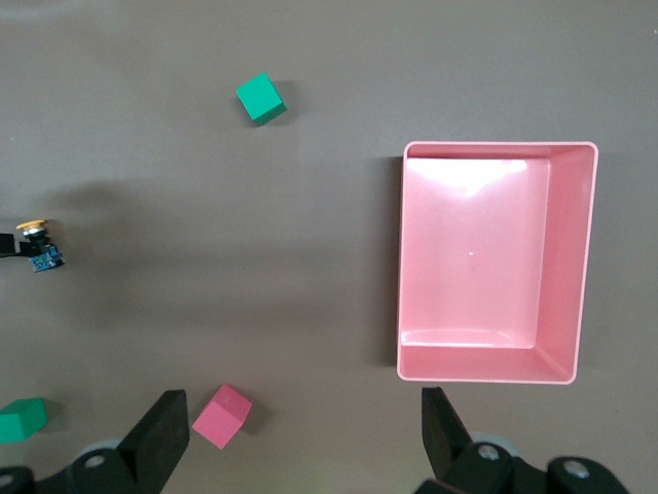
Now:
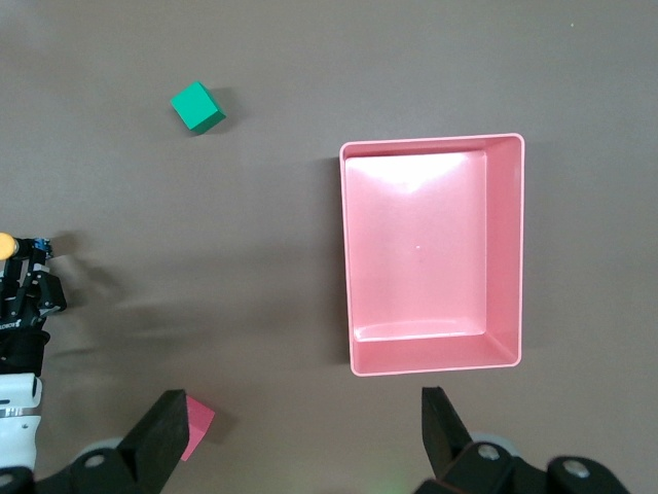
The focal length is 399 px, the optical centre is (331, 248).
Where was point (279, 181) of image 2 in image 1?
[335, 177]
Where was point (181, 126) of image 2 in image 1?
[244, 116]
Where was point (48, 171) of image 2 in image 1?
[111, 153]
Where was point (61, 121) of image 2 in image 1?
[127, 106]
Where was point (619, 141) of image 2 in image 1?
out of view
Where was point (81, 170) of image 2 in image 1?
[142, 154]
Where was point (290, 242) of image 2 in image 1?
[341, 239]
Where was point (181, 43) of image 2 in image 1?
[249, 34]
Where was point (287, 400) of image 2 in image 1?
[324, 398]
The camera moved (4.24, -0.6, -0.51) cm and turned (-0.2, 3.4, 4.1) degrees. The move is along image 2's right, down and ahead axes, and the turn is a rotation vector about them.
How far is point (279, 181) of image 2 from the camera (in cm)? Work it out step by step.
In image 1: (335, 177)
Lens distortion: small
Corrected for the turn = (335, 177) rotated by (0.2, -3.4, -4.1) degrees = (306, 176)
Shift in x = 306 - 279 = 27 px
Pixels from centre = 306 - 331 = -25 px
Depth = (focal length · move right - pixels from centre · move ahead) / shift = (399 · 4.24 - (-25) · (-0.51)) / 27 = (1691.76 - 12.75) / 27 = 1679.01 / 27 = 62.2 cm
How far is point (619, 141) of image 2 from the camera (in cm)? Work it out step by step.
In image 1: out of view, so can't triangulate
Depth by eye ≈ 60.5 cm
